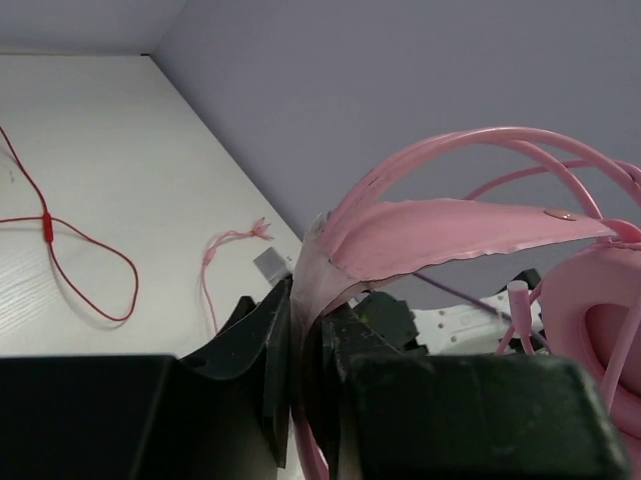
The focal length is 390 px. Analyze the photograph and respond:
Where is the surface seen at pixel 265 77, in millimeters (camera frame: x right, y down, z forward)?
(-121, -354, 820)

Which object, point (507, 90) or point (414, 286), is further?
point (414, 286)

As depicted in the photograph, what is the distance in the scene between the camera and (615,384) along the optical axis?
187 millimetres

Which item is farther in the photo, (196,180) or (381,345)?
(196,180)

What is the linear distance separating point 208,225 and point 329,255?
0.638 metres

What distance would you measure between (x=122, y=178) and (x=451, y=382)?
696mm

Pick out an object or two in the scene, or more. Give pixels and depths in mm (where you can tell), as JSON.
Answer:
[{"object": "red cable", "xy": [90, 260]}, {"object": "headband", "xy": [451, 235], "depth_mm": 132}]

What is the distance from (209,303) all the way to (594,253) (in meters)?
0.558

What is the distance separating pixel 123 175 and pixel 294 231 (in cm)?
41.1

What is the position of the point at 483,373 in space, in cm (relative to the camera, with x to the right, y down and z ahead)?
(1.3, 1.1, 3.3)

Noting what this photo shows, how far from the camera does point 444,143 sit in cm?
15.7

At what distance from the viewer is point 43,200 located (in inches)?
20.13

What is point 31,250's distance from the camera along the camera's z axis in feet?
1.537

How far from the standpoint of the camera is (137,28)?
0.766m

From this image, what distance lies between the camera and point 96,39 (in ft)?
2.334

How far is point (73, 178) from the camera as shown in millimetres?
562

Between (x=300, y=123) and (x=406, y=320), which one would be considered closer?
(x=406, y=320)

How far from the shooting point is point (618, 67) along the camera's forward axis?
62.6cm
